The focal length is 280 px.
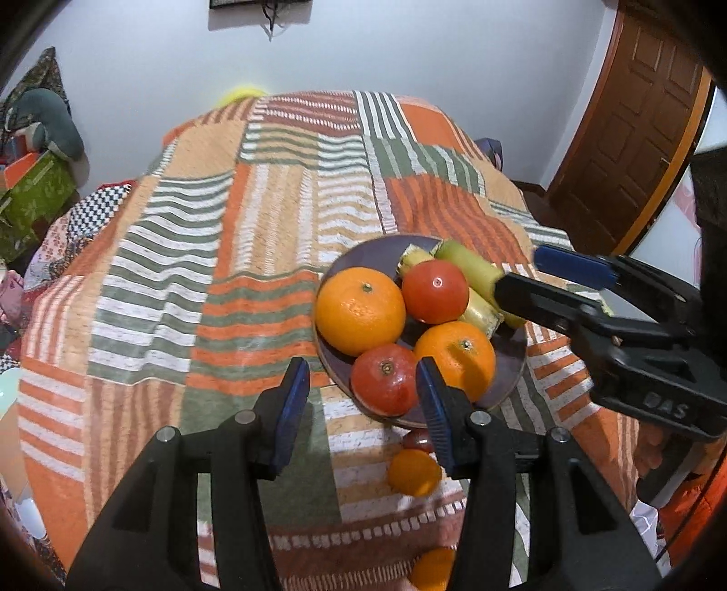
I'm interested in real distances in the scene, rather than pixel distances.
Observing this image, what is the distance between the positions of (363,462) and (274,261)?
199 millimetres

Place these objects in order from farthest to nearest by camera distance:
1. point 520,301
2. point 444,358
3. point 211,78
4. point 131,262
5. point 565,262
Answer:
1. point 211,78
2. point 131,262
3. point 444,358
4. point 565,262
5. point 520,301

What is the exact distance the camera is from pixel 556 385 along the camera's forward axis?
8.20 inches

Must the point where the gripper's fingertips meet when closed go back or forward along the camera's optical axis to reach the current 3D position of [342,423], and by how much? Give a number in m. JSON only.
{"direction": "forward", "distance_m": 0.046}

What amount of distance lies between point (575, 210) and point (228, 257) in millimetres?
2221

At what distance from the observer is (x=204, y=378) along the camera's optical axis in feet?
0.597

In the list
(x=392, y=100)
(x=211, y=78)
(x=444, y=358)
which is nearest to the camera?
(x=444, y=358)

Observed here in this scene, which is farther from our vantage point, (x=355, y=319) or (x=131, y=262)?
(x=131, y=262)

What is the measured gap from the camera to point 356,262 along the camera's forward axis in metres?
0.263

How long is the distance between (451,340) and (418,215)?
8.07 inches

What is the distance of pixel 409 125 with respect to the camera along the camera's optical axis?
1.604ft

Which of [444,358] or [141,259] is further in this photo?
[141,259]

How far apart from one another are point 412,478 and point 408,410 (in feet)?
0.148

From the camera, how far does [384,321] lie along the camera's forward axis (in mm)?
187

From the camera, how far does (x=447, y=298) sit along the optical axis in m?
0.188

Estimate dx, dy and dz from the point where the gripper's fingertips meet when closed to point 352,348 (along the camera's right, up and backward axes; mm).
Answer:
(-8, -3, -57)

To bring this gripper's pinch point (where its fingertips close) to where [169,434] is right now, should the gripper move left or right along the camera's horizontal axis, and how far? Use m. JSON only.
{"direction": "left", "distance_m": 0.059}

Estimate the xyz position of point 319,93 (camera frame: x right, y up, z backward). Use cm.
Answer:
(-9.5, 42.2, -47.6)

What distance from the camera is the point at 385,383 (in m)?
0.157

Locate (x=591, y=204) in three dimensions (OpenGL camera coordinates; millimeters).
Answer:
(1607, 629, -1409)

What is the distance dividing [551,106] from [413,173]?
1805 millimetres

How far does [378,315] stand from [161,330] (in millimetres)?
179

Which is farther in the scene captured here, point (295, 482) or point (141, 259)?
point (141, 259)

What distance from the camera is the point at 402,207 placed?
33.6 centimetres

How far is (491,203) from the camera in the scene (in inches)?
17.21

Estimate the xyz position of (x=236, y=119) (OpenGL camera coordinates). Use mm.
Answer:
(-211, 287, -361)

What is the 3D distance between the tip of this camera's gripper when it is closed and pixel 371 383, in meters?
0.034
